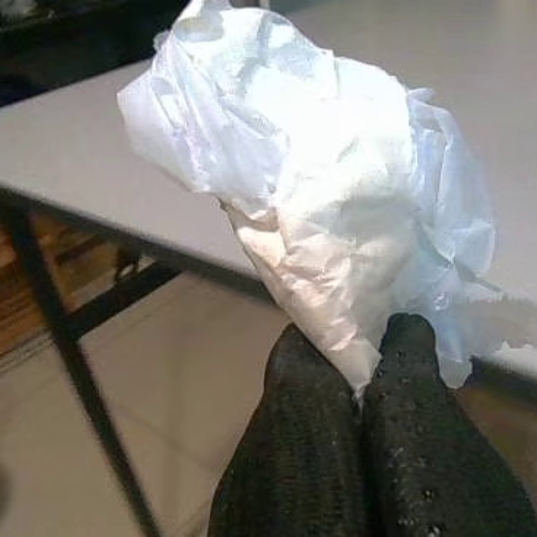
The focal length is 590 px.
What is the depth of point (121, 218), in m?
0.315
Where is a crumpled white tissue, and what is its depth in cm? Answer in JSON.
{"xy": [321, 200], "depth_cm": 8.3}
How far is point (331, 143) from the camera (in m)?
0.086
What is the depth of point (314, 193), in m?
0.084
